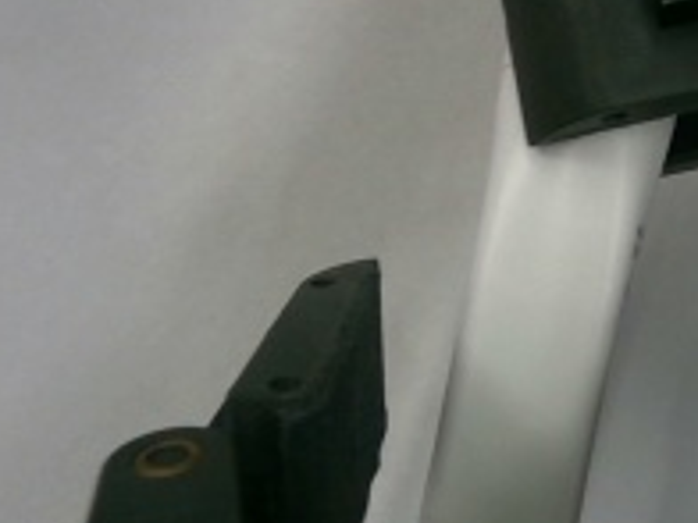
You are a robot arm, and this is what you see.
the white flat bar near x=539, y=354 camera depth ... 0.096 m.
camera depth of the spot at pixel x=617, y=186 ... 0.094 m.
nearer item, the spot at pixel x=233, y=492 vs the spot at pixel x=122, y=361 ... The spot at pixel x=233, y=492.
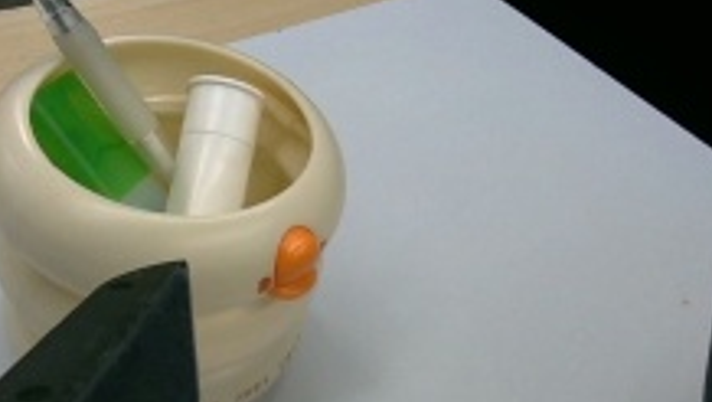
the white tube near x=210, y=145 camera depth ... 0.223 m.
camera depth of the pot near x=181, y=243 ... 0.179 m.
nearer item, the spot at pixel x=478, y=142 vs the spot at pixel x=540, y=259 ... The spot at pixel x=540, y=259.
